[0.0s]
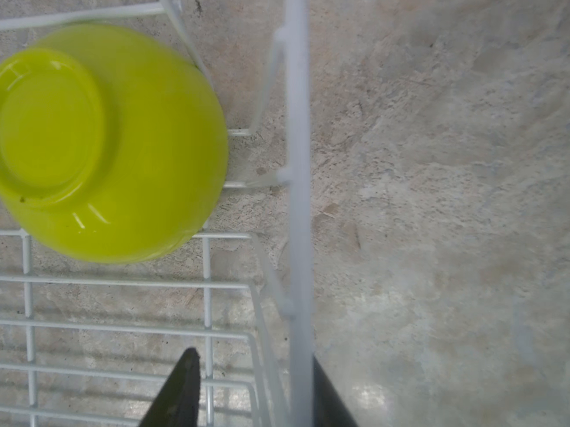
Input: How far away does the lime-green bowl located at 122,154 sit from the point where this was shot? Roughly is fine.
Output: 4 inches
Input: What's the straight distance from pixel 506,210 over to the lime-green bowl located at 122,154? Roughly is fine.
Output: 8 inches
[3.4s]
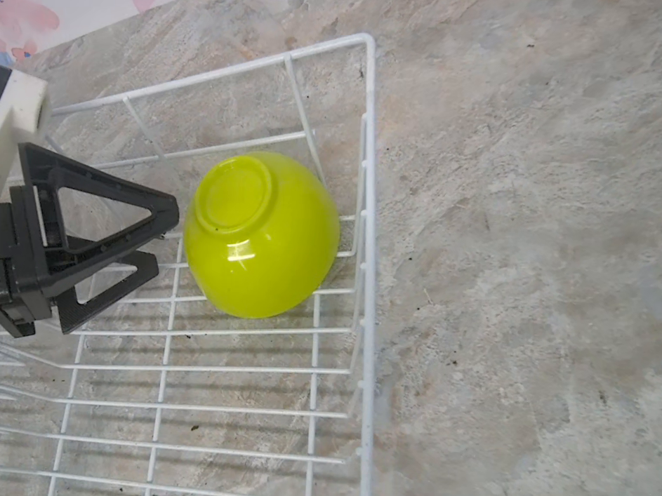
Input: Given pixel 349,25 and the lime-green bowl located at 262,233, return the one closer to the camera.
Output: The lime-green bowl located at 262,233
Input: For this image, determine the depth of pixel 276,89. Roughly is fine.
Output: 17 inches
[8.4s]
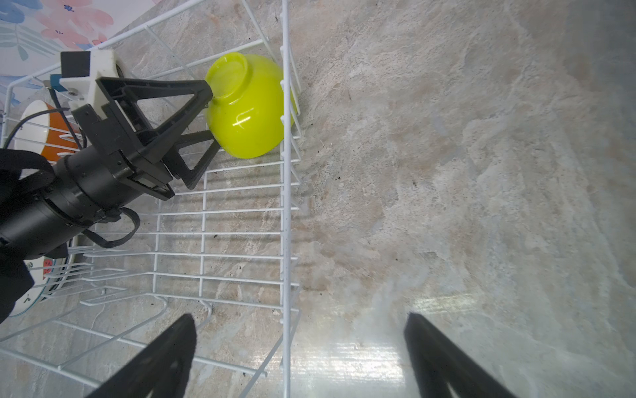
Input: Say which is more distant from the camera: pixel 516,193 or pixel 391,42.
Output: Pixel 391,42
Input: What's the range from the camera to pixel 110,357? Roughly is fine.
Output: 14 inches
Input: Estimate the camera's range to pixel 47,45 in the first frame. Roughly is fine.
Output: 4 inches
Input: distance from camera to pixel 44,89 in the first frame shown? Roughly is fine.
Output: 4 inches
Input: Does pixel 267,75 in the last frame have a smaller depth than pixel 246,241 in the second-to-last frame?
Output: Yes
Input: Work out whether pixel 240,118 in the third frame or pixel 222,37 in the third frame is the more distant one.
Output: Pixel 222,37 in the third frame
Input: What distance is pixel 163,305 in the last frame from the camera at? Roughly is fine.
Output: 13 inches
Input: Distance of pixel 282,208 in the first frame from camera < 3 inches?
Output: No
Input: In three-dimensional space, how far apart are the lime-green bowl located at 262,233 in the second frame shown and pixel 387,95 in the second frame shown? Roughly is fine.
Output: 7 inches
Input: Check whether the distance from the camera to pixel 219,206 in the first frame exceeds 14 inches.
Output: No
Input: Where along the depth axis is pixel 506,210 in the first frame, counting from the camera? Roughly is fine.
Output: 7 inches
